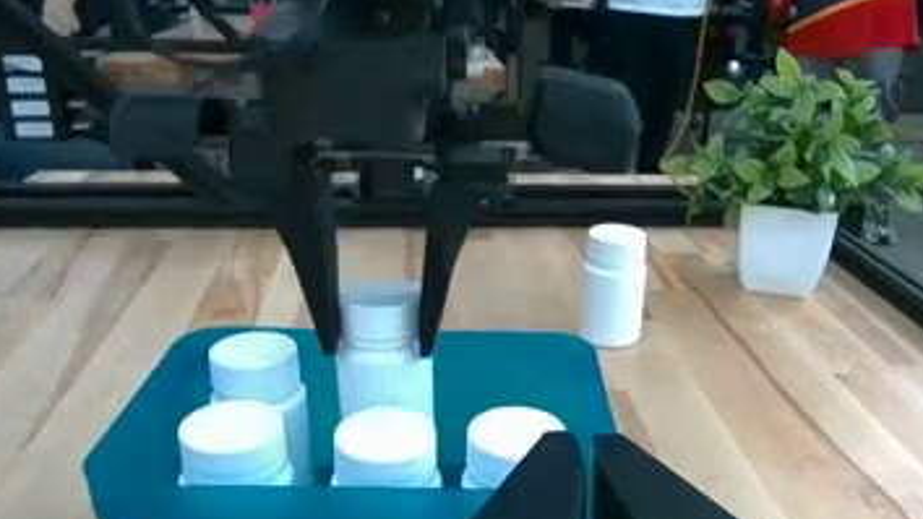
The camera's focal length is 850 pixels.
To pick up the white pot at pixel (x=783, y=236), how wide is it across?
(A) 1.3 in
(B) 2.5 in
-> B
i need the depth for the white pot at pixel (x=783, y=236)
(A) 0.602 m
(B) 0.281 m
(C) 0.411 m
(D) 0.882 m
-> A
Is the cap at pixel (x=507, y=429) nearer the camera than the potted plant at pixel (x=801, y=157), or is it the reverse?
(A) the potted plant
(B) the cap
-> B
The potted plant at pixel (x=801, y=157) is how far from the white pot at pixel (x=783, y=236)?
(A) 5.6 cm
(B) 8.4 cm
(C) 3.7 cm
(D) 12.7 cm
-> A
